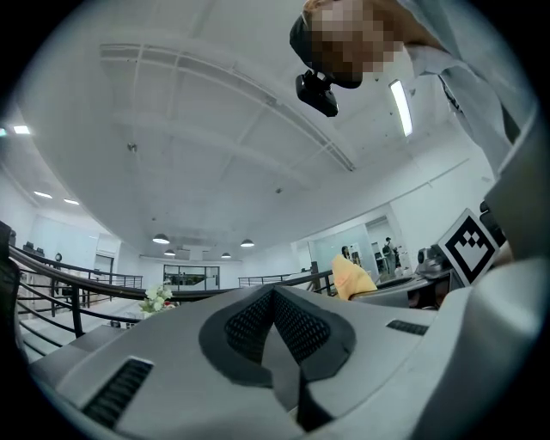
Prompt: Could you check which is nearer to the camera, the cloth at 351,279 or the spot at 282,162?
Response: The cloth at 351,279

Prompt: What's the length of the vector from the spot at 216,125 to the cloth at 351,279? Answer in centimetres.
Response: ~289.5 cm

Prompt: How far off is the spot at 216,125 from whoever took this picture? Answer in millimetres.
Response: ~2006 mm

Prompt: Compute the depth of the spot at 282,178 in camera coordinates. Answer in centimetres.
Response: ~362.5 cm

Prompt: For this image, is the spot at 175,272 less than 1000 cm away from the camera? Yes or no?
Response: Yes

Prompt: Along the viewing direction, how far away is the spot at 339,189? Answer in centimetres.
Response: ~346.9 cm

